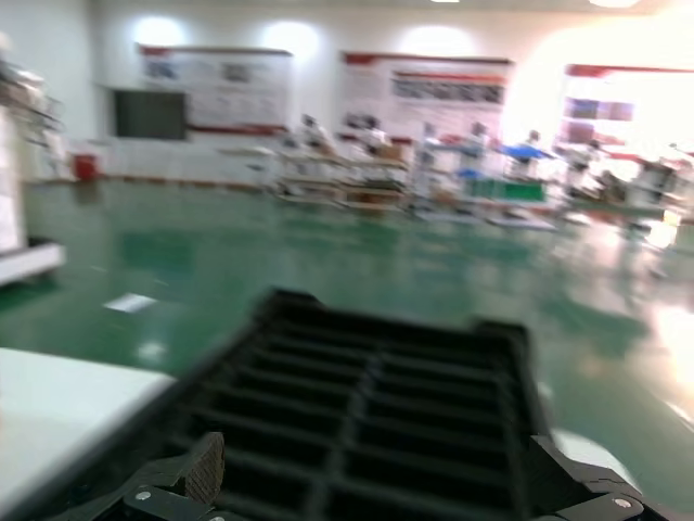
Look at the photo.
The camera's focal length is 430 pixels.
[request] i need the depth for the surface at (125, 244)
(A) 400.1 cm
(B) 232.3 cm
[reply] (A) 400.1 cm
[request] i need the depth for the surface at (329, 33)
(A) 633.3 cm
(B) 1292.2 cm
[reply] (A) 633.3 cm
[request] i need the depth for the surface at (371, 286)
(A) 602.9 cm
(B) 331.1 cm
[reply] (B) 331.1 cm
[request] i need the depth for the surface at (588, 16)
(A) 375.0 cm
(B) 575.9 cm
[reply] (B) 575.9 cm
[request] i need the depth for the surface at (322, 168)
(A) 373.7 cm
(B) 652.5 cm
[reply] (B) 652.5 cm
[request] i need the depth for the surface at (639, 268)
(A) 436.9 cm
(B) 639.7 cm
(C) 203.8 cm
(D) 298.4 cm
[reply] (A) 436.9 cm
